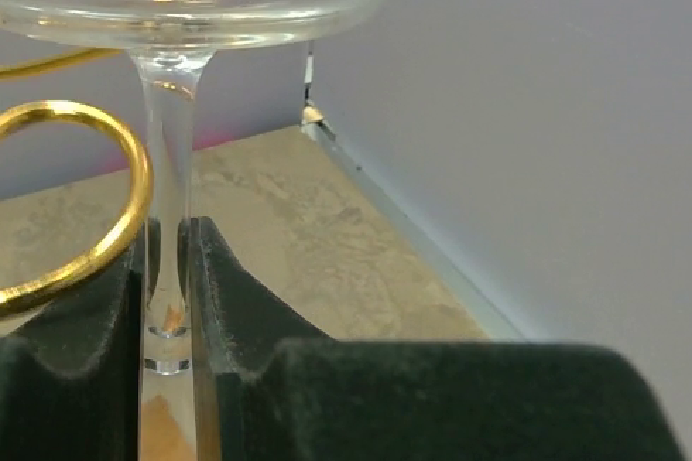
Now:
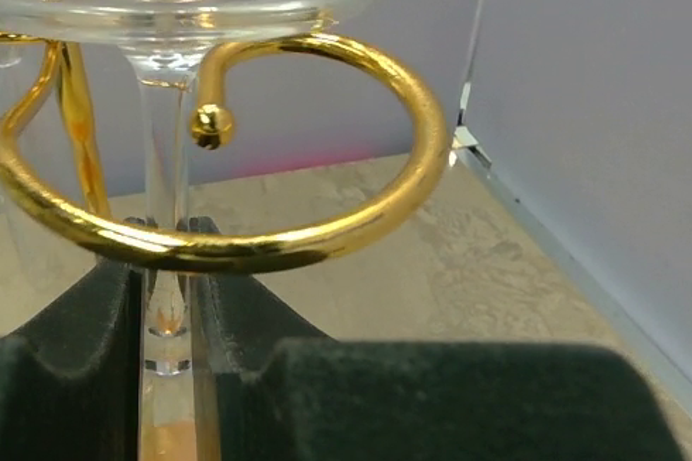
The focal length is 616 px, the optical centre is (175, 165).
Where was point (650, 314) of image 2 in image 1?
[464, 258]
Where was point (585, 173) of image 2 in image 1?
[407, 140]
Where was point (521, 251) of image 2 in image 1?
[362, 214]
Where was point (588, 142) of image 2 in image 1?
[406, 113]
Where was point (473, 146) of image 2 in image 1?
[320, 120]
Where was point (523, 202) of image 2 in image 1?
[363, 170]
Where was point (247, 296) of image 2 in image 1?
on the gripper
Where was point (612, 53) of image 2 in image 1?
[416, 35]
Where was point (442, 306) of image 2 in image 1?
[297, 274]
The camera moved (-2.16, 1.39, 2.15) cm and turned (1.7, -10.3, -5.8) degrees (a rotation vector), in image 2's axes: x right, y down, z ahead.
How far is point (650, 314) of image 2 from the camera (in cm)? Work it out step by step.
Same point in image 1: (464, 258)
Lens distortion: too large to triangulate
Depth ≈ 43.5 cm
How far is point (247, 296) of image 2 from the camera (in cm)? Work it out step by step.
Same point in image 1: it moves with the camera, so can't triangulate
Depth ≈ 9.2 cm
